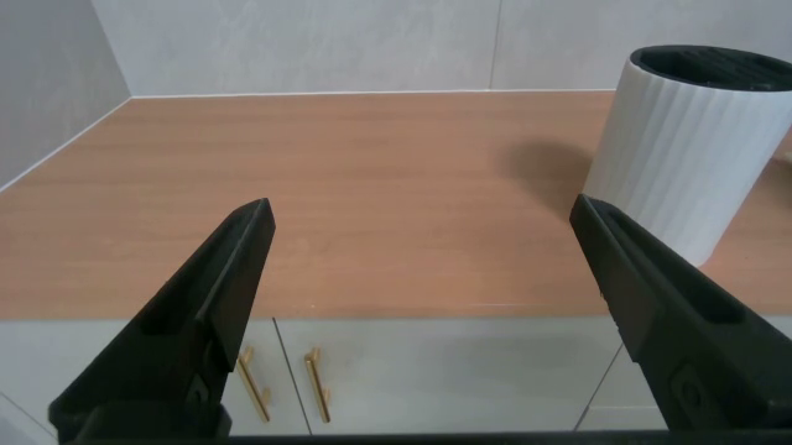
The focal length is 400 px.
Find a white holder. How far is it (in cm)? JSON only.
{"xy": [687, 136], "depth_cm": 34.2}
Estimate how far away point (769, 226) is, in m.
0.482
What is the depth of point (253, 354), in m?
0.454
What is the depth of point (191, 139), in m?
0.694
